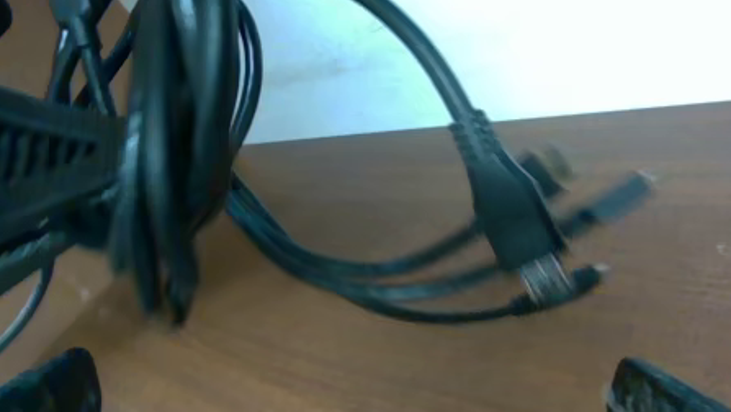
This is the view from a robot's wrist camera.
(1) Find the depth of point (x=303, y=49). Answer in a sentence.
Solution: Point (x=303, y=49) has a depth from the camera of 0.817 meters.
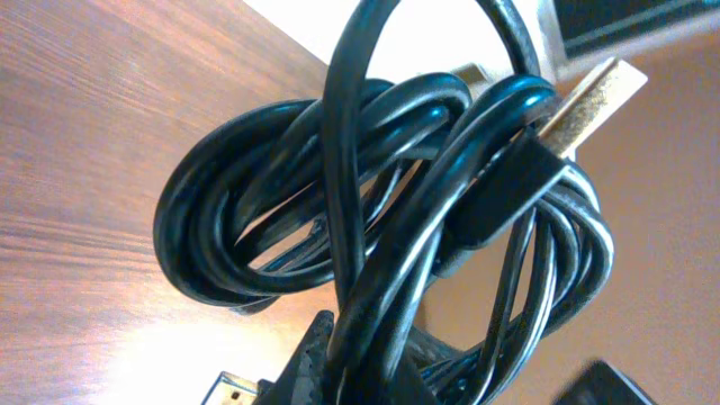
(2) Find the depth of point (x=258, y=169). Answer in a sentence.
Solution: Point (x=258, y=169) has a depth from the camera of 0.091 meters.
